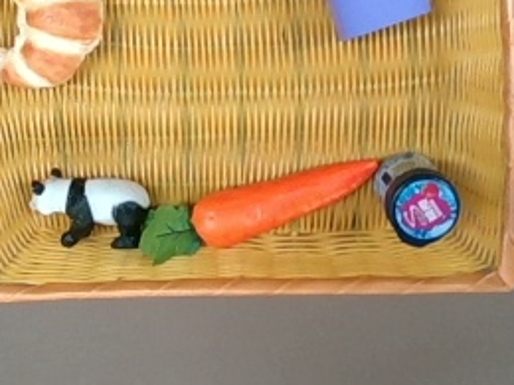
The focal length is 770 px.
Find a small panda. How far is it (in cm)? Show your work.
Location: (89, 200)
Opposite edges: (31, 203), (142, 220)
Size in the image = √((142 - 31)² + (220 - 203)²) = 112 px
Real size ≈ 8.6 cm
Distance = focal length · real size / size in the image = 770 · 8.6 / 112 = 59.1 cm
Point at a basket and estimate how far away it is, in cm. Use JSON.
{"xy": [222, 81], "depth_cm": 58.1}
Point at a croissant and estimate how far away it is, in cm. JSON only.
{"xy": [60, 2], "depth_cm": 52.9}
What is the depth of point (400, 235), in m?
0.51
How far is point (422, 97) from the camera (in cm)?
57.6
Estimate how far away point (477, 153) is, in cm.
55.3
